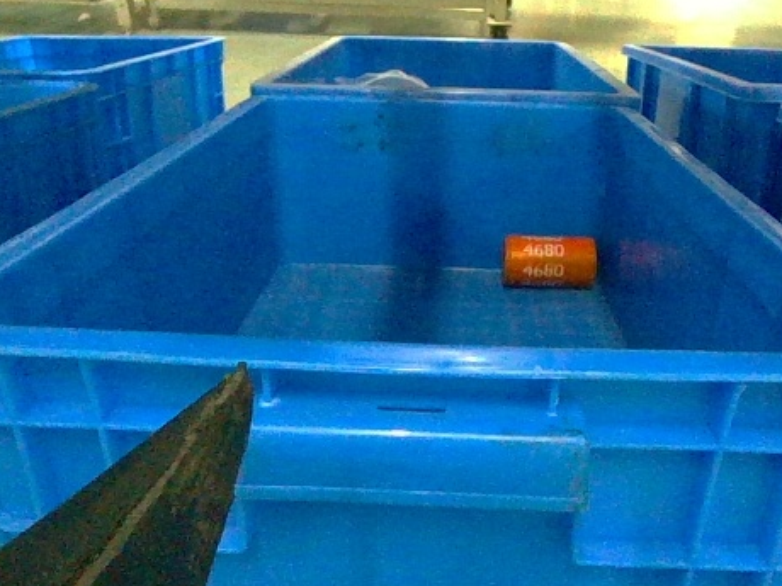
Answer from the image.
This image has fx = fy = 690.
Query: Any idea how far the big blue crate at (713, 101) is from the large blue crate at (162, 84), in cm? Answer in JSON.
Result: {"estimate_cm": 63.0}
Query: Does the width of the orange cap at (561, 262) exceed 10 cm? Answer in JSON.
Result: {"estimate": false}
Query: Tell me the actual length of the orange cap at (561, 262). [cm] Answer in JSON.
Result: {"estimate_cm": 7.8}
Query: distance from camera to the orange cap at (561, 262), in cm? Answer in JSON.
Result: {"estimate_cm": 58.1}
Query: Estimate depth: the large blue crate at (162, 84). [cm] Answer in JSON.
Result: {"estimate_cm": 82.5}
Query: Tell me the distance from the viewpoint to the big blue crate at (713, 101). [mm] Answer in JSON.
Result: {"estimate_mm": 689}
